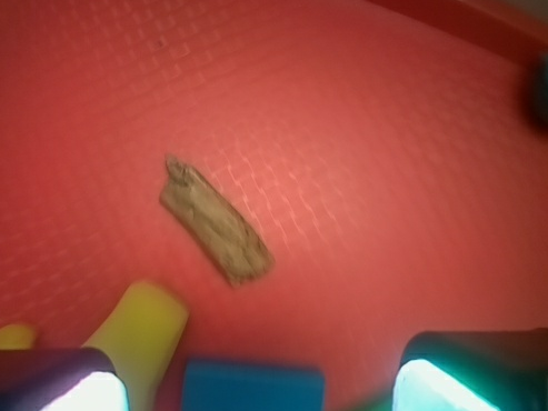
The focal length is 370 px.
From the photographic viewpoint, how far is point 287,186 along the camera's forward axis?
0.181m

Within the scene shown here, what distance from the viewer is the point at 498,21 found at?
0.641 ft

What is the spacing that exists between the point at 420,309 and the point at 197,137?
140 millimetres

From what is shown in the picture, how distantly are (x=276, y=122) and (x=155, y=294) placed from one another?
0.100 meters

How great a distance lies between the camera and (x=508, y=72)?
0.206 metres

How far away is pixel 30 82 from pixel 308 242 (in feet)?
0.508

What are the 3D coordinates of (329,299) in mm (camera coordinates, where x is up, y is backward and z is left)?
(-46, -178, -27)

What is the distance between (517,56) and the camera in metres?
0.205

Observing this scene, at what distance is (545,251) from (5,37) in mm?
302

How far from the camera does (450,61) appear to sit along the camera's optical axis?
20.1 centimetres

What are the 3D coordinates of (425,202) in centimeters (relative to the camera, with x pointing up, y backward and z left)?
(0.2, -19.0, -7.7)

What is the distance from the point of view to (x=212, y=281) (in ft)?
0.559

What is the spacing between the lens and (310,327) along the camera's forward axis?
175 millimetres

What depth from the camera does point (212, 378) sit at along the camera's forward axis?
156 mm

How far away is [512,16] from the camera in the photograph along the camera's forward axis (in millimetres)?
197

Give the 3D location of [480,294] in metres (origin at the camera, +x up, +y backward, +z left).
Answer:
(-0.046, -0.190, -0.108)

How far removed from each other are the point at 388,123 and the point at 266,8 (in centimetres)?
8.5

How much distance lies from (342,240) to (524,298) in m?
0.106
